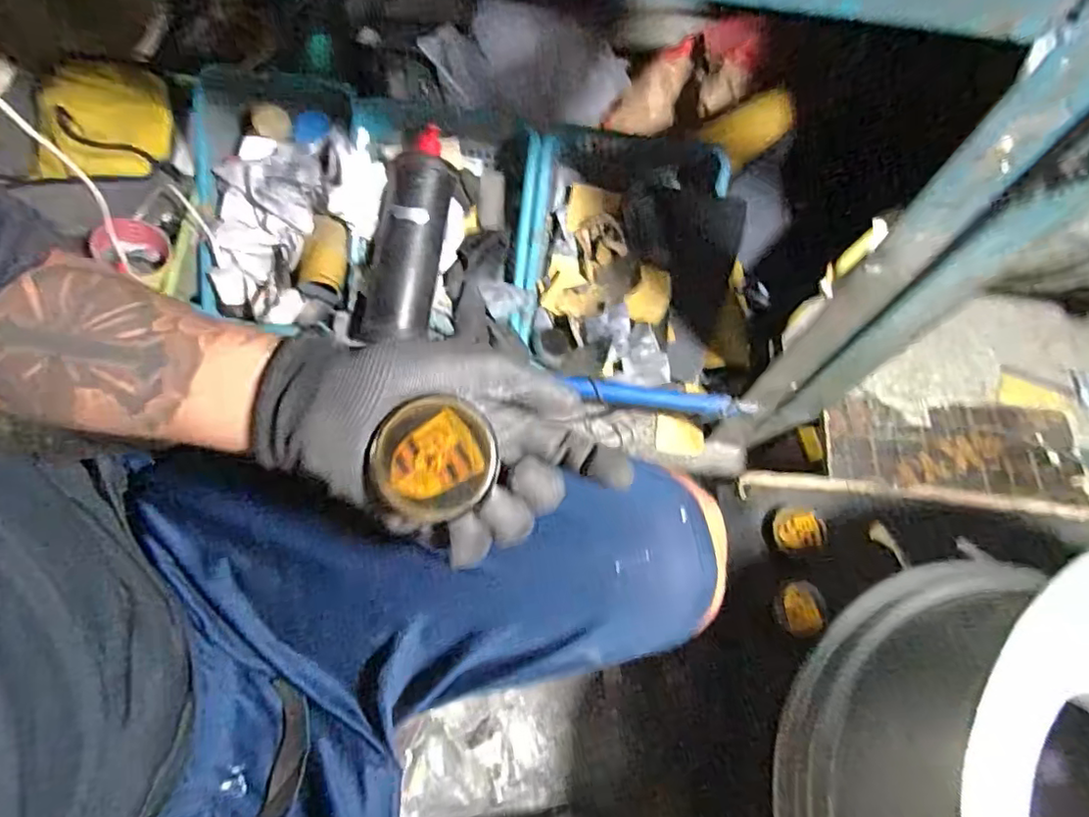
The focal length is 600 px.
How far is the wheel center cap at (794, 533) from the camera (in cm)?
66.6
